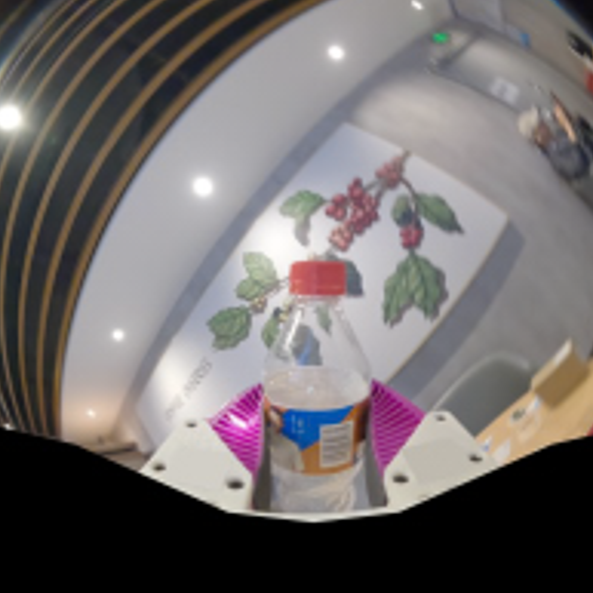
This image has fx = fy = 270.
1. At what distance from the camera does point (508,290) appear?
approximately 1043 mm
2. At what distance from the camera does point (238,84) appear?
approximately 1203 mm
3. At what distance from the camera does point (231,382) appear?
approximately 1618 mm
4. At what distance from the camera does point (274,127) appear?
approximately 1568 mm
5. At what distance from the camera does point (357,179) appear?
approximately 1452 mm
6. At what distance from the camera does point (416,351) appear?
approximately 1207 mm
